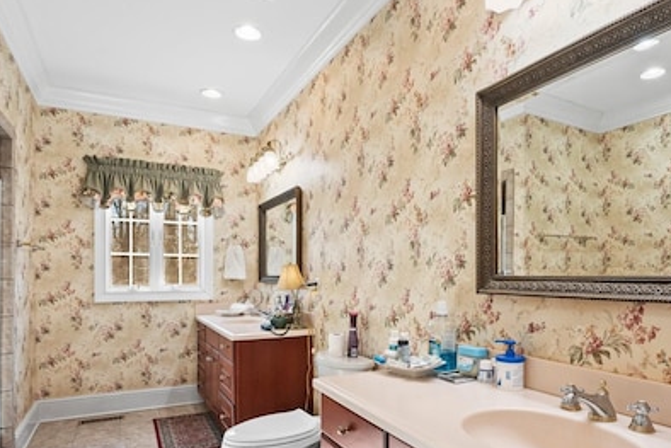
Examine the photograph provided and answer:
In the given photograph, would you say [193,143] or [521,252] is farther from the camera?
[193,143]

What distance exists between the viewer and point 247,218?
15.1 ft

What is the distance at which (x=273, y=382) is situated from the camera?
9.55ft

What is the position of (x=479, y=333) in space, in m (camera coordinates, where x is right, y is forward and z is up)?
(0.53, 1.65, -0.40)

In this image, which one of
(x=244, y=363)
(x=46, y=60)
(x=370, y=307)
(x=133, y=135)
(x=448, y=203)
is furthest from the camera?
(x=133, y=135)

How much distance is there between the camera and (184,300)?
4296mm

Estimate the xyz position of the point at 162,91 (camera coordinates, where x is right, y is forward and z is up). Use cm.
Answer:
(-139, 407, 106)

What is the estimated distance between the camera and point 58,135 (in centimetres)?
406

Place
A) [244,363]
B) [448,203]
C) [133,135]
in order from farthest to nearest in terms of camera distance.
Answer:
1. [133,135]
2. [244,363]
3. [448,203]

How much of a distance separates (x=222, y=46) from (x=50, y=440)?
2978mm

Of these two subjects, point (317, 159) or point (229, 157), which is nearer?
point (317, 159)

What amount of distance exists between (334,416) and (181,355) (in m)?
3.10

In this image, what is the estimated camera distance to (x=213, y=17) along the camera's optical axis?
2.90m

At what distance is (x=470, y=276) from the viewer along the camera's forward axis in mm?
1706

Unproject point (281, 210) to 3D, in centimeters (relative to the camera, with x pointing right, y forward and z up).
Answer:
(-42, 383, 9)

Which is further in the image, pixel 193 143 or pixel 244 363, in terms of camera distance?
pixel 193 143

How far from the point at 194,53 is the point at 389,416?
2.93 m

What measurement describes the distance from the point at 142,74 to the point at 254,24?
4.14 ft

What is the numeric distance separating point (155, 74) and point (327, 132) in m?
1.56

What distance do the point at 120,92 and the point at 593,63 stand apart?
3788mm

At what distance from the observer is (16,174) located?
10.6ft

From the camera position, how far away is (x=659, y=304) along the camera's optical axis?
3.61ft

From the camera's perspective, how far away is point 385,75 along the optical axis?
238 cm
